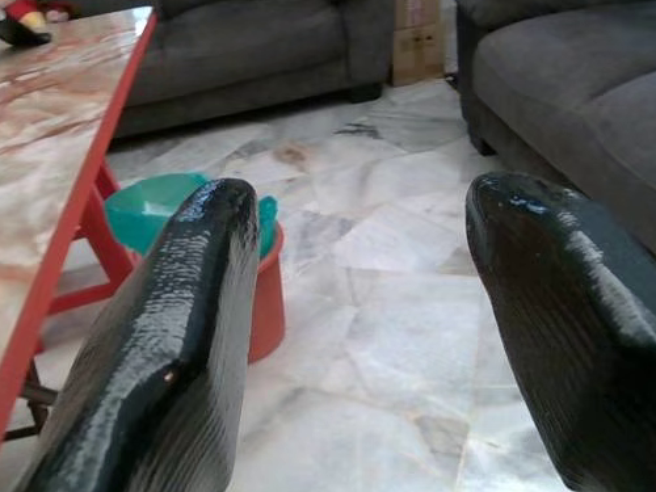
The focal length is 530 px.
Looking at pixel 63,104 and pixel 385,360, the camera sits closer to pixel 63,104.
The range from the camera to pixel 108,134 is 434 mm.
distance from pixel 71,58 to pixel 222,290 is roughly 665 mm
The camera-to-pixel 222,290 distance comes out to 62 mm.
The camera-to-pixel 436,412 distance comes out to 967 mm.
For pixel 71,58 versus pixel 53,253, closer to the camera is pixel 53,253.
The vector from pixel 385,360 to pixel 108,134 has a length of 777 mm.
